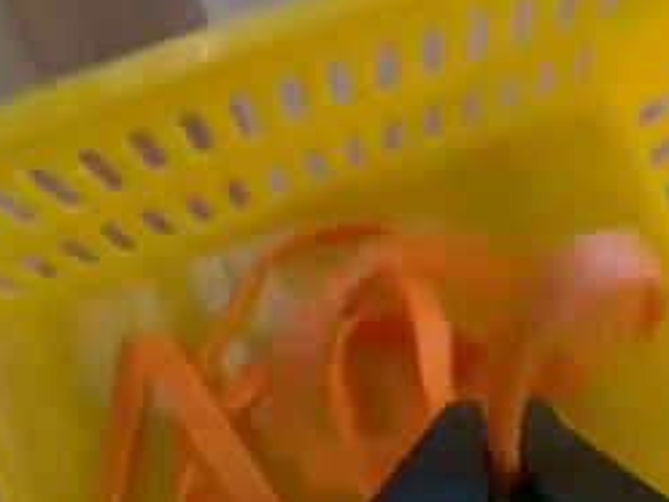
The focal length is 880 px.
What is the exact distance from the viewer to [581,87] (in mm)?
151

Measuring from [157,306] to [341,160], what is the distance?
1.66 inches

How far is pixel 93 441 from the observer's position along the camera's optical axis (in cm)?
15.8

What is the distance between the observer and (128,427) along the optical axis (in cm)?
15.3

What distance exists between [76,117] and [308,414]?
6.4cm

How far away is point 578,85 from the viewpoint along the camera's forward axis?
15.0 centimetres

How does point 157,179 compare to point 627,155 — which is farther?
point 627,155

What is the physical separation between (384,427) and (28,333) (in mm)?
65

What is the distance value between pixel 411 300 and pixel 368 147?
0.089 ft

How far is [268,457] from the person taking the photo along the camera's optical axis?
0.495ft

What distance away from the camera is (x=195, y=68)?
109 mm

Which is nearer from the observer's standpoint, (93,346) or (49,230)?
(49,230)

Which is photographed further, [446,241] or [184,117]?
[446,241]

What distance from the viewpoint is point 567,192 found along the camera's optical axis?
0.157 meters

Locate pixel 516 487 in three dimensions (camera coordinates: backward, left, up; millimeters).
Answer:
(-82, -18, -23)

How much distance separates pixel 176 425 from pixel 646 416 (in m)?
0.083

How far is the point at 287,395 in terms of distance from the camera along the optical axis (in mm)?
150

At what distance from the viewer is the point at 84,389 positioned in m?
0.158

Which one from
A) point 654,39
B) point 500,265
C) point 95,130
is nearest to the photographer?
point 95,130

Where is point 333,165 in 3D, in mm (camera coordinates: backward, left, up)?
(-151, 0, 14)

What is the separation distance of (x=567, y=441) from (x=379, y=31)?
0.058m

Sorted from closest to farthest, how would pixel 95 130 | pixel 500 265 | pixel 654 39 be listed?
pixel 95 130 → pixel 654 39 → pixel 500 265

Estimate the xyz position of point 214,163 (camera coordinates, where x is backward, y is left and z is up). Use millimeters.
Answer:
(-134, 18, 13)
